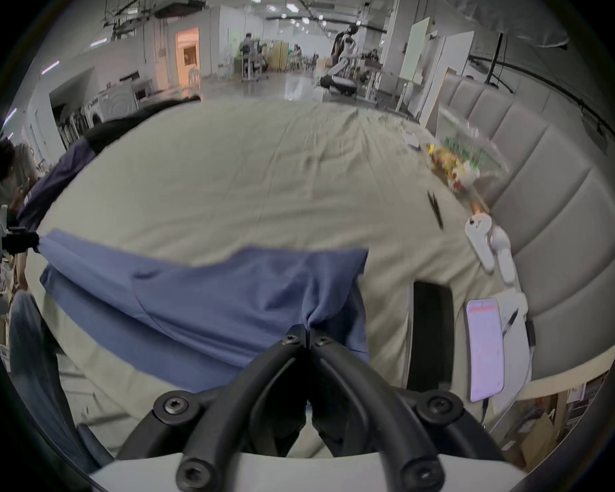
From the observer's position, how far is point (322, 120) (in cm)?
55.5

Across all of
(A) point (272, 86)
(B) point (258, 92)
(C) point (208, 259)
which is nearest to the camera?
(C) point (208, 259)

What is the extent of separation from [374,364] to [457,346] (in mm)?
134

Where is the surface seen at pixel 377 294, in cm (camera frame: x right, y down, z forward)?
(9.0, 6.3, 22.9)

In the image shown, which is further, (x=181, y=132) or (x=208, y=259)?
(x=181, y=132)

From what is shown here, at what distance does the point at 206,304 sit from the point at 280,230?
0.471 ft

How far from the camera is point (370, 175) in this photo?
1.249 ft

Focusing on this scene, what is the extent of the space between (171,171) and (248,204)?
0.777 feet

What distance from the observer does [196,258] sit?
234 mm

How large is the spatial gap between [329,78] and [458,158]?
3719 millimetres

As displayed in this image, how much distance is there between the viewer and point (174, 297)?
18.9 cm

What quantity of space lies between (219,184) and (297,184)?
0.483ft

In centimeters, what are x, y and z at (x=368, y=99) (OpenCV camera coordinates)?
(112.4, -272.3, 274.5)

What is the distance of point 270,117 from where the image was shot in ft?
1.792

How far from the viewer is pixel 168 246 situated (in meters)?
0.238

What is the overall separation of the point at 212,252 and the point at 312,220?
0.155m

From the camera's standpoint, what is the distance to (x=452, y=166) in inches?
14.11

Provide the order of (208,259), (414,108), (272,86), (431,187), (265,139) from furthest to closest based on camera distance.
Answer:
(272,86) > (414,108) > (265,139) > (431,187) > (208,259)

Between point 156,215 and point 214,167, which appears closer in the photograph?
point 156,215

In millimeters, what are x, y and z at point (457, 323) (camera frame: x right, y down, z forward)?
(217, 113, 205)

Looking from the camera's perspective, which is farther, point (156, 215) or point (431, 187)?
point (431, 187)

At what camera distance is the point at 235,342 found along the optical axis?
171 mm

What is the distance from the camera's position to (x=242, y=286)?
0.689ft
